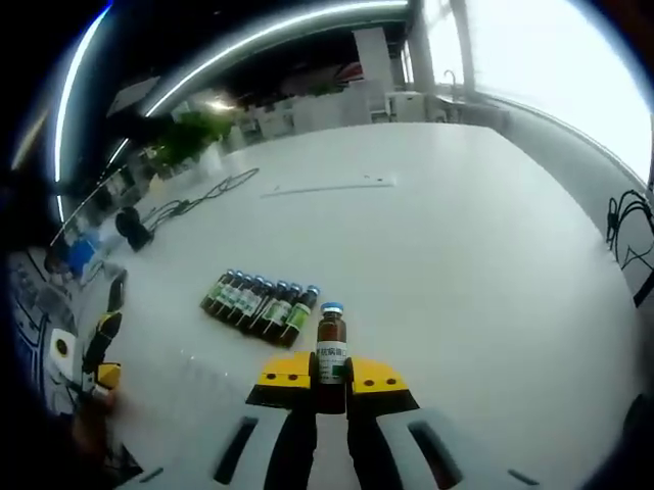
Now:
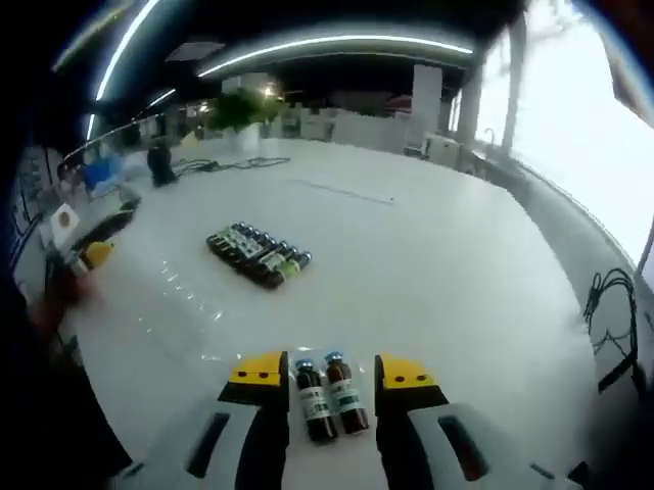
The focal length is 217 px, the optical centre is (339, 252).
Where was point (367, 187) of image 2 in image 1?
[349, 174]
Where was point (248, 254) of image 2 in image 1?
[248, 312]
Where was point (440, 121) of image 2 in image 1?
[396, 77]
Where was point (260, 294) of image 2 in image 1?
[277, 354]
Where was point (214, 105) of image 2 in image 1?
[165, 142]
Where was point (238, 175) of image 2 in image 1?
[212, 206]
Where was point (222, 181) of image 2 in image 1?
[198, 220]
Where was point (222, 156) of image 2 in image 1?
[190, 191]
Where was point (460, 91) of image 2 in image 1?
[406, 42]
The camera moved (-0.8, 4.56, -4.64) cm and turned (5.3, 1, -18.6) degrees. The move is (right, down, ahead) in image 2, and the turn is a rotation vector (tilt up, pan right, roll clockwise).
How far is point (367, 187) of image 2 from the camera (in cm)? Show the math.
Match in image 1: (349, 174)
Lens distortion: small
Corrected for the turn = (349, 174) rotated by (-5.3, -1, 18.6) degrees = (366, 202)
Parallax in y = 202 - 187 = 15 px
Pixels from centre = 202 - 252 = -50 px
Depth = (focal length * move down - pixels from centre * move ahead) / parallax = (217 * 4.56 - (-50) * (-4.64)) / 15 = (989.52 - 232) / 15 = 757.52 / 15 = 50.5 cm
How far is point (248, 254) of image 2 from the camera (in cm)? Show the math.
Match in image 1: (248, 312)
Lens distortion: too large to triangulate
Depth ~ 25.5 cm
